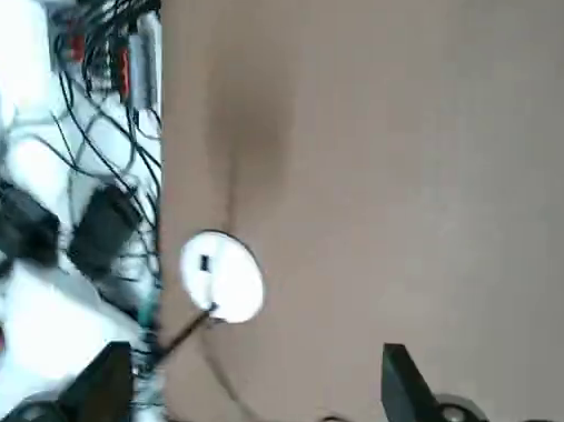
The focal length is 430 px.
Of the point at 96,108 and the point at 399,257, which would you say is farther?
the point at 96,108

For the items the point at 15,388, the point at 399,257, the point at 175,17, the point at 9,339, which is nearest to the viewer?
the point at 399,257

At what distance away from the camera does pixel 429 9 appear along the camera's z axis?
0.39 m

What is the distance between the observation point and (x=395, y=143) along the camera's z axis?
17.51 inches

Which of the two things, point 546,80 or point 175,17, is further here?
point 175,17

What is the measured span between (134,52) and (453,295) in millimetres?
484

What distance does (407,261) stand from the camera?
0.48 m

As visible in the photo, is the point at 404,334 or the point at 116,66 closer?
the point at 404,334

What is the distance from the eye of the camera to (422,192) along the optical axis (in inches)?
17.60

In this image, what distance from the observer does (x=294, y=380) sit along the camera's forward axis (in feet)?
2.01

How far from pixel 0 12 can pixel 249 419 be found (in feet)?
2.44

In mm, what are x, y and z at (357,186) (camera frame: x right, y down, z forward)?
(84, -28, 478)

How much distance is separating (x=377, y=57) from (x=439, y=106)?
0.256 ft

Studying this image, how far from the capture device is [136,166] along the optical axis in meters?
0.63

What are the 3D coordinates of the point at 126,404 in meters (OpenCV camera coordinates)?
(-0.051, 0.063, 0.140)

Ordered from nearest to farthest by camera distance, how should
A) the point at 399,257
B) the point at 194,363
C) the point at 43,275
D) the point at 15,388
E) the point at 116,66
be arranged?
1. the point at 399,257
2. the point at 116,66
3. the point at 194,363
4. the point at 43,275
5. the point at 15,388

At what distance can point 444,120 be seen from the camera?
0.41 metres

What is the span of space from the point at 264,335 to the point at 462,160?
361mm

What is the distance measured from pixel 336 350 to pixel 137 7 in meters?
0.50

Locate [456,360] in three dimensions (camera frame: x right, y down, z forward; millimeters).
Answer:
(197, 169, 485)

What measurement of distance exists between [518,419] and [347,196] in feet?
1.02

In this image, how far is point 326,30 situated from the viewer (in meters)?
0.44

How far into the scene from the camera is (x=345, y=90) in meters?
0.45
